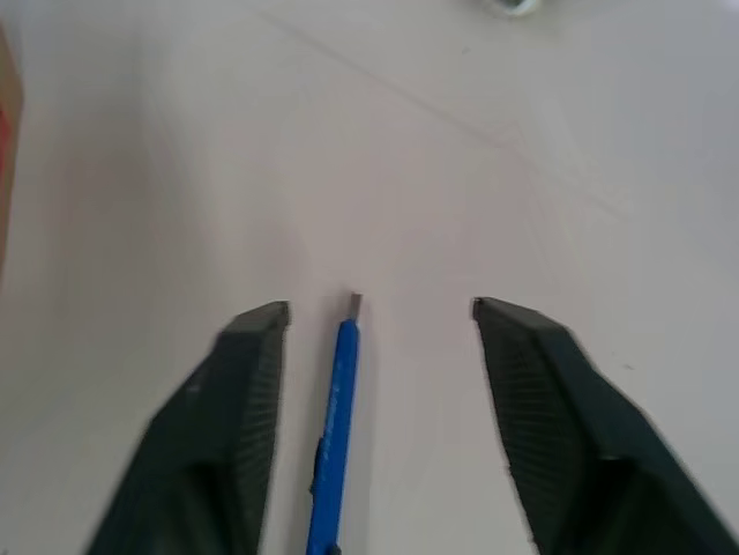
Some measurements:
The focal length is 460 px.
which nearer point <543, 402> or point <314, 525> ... point <543, 402>
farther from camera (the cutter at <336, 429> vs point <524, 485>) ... the cutter at <336, 429>
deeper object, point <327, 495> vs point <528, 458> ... point <327, 495>
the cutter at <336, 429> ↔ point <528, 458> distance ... 101 millimetres
